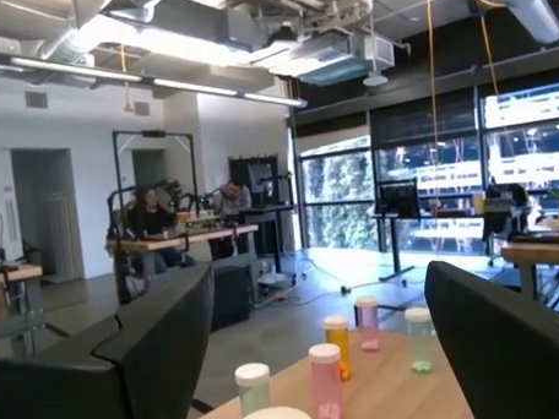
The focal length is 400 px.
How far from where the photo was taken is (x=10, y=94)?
4.75 m

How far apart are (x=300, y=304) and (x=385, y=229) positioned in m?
1.65

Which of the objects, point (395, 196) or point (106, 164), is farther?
point (106, 164)

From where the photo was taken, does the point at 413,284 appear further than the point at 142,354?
Yes

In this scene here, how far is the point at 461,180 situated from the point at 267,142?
2485 mm

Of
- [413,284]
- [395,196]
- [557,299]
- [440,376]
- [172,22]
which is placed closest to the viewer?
[440,376]

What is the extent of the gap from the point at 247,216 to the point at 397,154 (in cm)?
196.8

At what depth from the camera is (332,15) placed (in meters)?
3.75

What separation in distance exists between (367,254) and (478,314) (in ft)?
16.43

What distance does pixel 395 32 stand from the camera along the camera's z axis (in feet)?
14.80

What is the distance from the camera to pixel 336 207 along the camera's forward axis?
17.058 ft

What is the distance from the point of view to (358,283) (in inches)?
164.87

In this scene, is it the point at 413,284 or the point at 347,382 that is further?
the point at 413,284

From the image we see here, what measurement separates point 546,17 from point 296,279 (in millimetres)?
3390

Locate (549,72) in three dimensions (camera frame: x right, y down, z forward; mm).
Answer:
(2589, -1309, 3750)

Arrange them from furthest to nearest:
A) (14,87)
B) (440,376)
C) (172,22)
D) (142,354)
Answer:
1. (14,87)
2. (172,22)
3. (440,376)
4. (142,354)

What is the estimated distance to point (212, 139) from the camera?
5.06 meters

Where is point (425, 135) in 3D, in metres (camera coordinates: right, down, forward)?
(1.667, -0.843, 4.496)

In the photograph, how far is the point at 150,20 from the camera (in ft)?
9.93

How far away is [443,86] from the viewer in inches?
171.17

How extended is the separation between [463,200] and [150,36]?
11.375 feet

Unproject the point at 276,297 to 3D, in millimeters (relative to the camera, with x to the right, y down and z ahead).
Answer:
(-29, 878, 3977)

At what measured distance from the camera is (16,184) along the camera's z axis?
15.792 feet
